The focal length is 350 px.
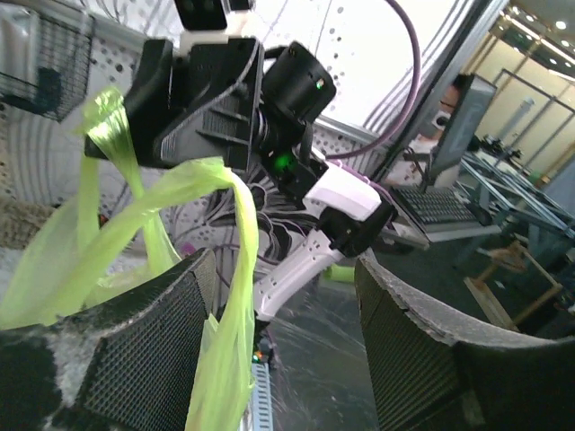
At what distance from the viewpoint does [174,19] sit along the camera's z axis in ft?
2.13

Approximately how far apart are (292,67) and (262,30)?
0.45 m

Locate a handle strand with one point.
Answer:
[194,180]

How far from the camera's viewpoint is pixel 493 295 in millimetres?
3243

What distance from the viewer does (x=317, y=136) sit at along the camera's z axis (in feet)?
2.69

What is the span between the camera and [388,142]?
841mm

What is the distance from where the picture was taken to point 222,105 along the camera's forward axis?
23.1cm

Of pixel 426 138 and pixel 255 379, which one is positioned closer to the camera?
pixel 255 379

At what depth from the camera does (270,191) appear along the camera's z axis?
90.4 cm

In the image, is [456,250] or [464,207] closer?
[464,207]

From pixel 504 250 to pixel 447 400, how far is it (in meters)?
3.93

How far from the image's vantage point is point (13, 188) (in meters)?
0.83

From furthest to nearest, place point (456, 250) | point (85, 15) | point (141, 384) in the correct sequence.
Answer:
point (456, 250) → point (85, 15) → point (141, 384)

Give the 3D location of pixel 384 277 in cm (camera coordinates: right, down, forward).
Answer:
(3.1, 1.8, 11.2)

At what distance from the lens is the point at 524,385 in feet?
0.16

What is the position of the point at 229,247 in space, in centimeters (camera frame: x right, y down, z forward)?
(-16.4, 7.4, 99.5)

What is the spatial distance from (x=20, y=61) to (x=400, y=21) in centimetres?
66.9

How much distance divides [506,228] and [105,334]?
4.19 metres
